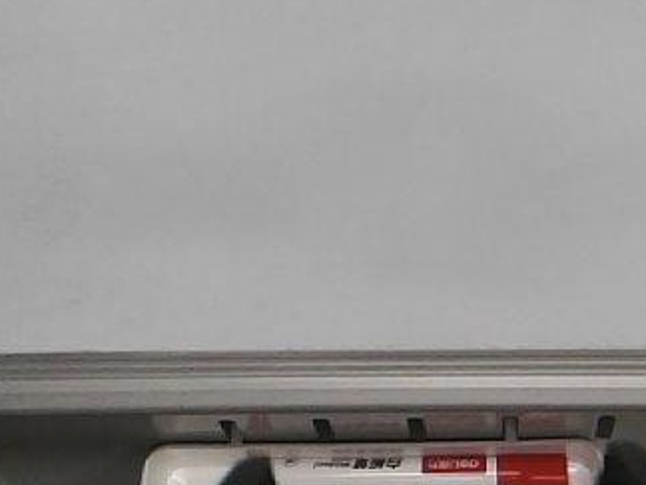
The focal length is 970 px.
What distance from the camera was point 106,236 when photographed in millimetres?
289

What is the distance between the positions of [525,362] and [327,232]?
2.74 inches

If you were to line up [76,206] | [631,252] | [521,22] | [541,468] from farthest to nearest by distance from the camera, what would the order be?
1. [541,468]
2. [76,206]
3. [631,252]
4. [521,22]

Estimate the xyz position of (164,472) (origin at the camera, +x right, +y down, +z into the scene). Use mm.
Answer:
(-69, 101, 441)

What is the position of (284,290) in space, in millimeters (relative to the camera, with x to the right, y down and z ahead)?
(-11, 14, 287)

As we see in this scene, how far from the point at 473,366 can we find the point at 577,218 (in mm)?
54

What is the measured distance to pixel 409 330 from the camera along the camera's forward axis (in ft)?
0.94

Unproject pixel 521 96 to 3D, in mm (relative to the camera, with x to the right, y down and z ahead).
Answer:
(52, -38, 253)

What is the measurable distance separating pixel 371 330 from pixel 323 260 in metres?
0.03

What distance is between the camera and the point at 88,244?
0.954ft

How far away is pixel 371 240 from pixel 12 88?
104 millimetres

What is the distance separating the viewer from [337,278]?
0.928 feet

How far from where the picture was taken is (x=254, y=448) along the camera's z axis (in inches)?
17.40

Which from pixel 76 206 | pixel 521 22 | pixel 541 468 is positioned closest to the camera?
pixel 521 22

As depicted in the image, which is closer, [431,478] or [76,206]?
[76,206]

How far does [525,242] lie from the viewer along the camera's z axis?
0.885 feet

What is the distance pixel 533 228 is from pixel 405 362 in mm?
55

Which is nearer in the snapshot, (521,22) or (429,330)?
(521,22)

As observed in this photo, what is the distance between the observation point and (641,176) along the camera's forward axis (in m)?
0.26

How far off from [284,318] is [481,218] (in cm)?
6.6

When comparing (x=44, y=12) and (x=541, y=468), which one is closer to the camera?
(x=44, y=12)

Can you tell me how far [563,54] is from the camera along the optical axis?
0.810ft

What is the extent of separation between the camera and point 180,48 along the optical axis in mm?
263
